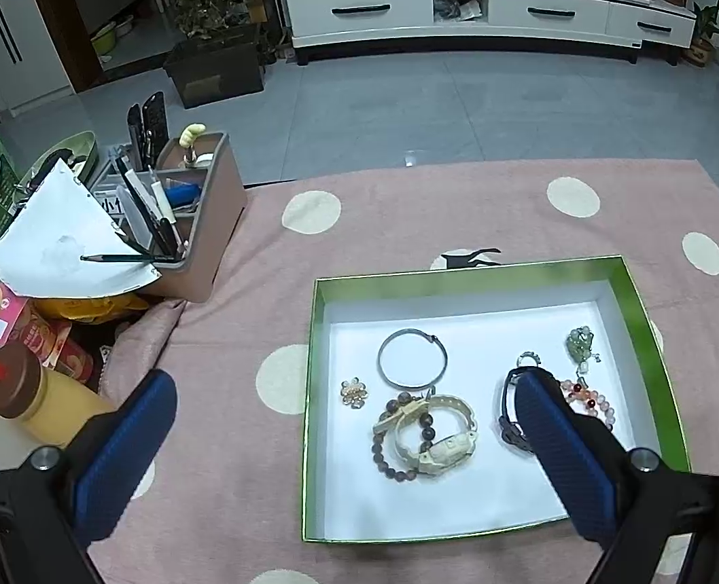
Of pixel 45,436 and pixel 485,11, the one farther from the camera is pixel 485,11.
Pixel 459,153 has a depth from the camera of 120 cm.
The camera sees pixel 446,113 at a depth of 133 cm.
Pixel 401,318 is at a depth of 39 cm.
The distance between the lens and pixel 353,75 is 153 cm.
Pixel 414,115 has a depth from the camera of 133 cm.
The estimated distance from pixel 401,318 to pixel 485,11 is 166 cm.
Going straight from pixel 414,115 to pixel 446,113 covers 11 cm.
